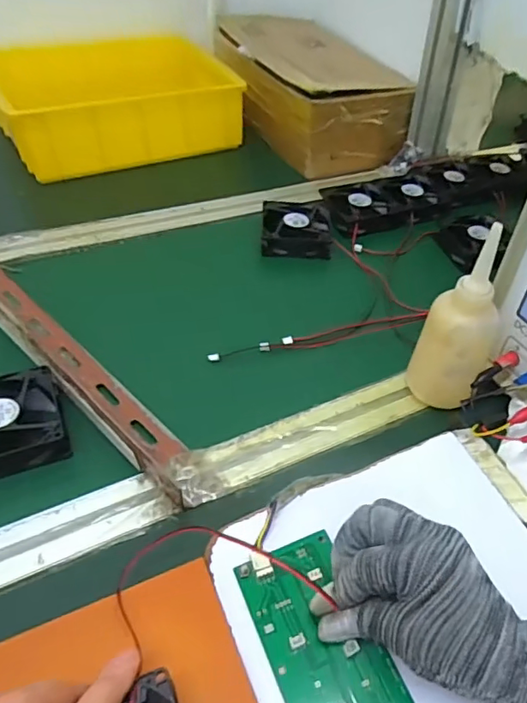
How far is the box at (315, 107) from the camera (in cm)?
78.5
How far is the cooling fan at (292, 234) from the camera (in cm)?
63.0
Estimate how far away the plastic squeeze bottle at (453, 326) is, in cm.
43.4
